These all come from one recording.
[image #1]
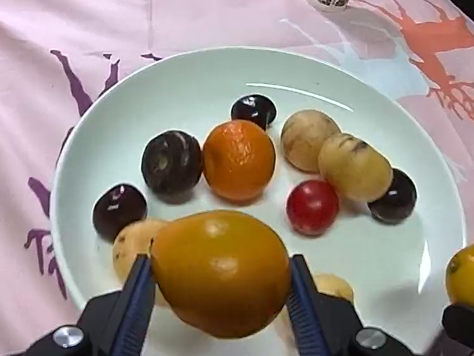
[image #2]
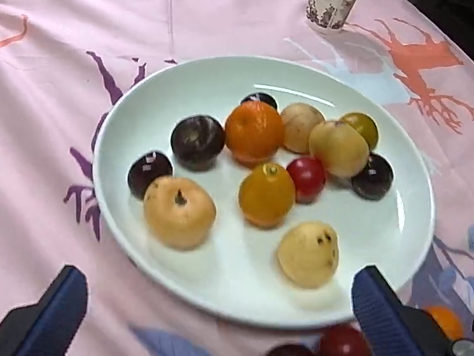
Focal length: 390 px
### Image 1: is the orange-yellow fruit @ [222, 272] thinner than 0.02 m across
No.

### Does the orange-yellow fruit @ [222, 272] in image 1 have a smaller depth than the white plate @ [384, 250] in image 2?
Yes.

